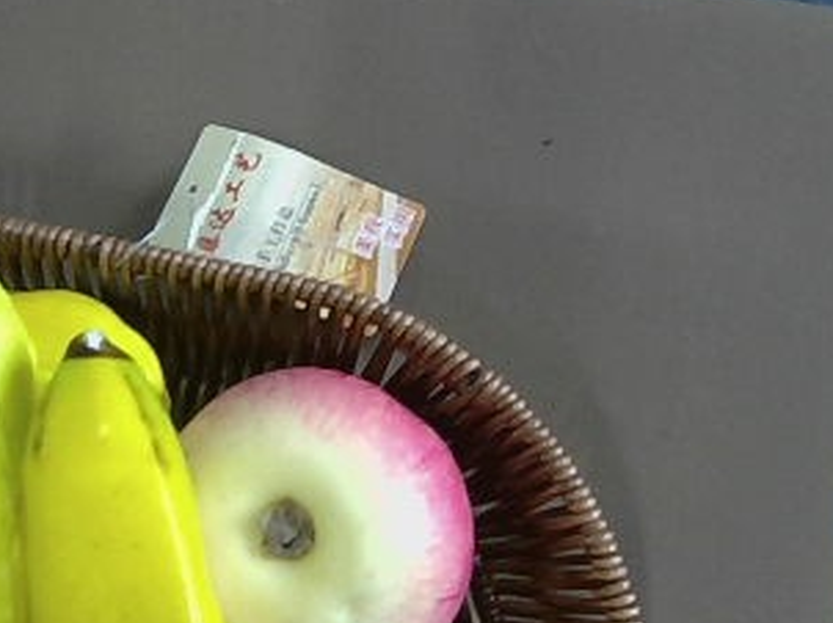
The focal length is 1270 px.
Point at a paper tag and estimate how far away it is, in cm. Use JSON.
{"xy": [282, 213], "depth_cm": 37.2}
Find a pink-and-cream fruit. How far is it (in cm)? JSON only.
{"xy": [329, 538], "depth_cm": 28.9}
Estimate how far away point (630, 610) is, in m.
0.318
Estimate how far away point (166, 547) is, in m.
0.261
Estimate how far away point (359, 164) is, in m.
0.383
